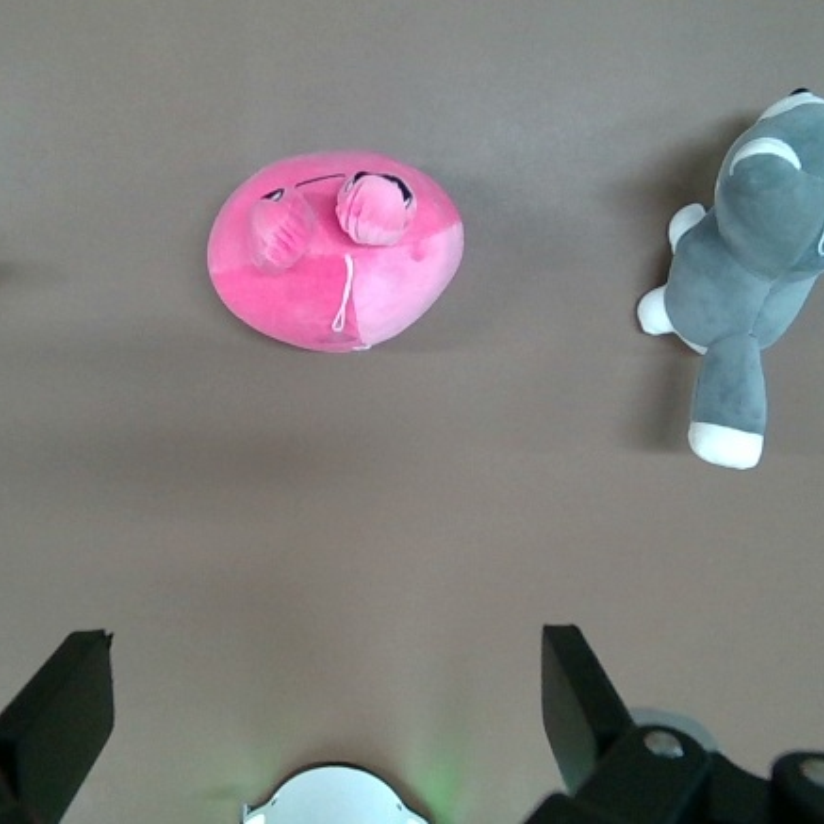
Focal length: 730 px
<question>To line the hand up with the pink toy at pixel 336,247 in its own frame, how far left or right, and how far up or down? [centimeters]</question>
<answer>1.2cm left; 10.5cm up.</answer>
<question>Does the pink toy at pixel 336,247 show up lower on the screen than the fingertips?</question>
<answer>No.</answer>
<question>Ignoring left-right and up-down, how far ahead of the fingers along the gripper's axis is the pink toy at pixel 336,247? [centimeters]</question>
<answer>Approx. 32.5cm.</answer>
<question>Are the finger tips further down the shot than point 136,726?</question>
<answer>No.</answer>
